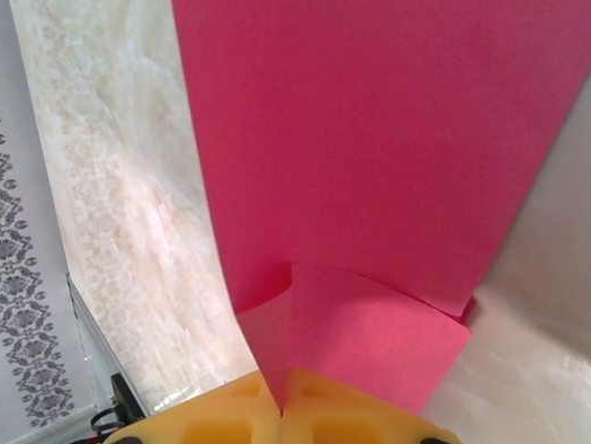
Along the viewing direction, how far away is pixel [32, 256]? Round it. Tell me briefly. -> 0.59 m or so.
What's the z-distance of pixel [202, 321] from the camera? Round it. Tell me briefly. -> I'd estimate 0.24 m.
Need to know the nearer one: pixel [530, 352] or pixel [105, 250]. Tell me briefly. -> Should be pixel [530, 352].
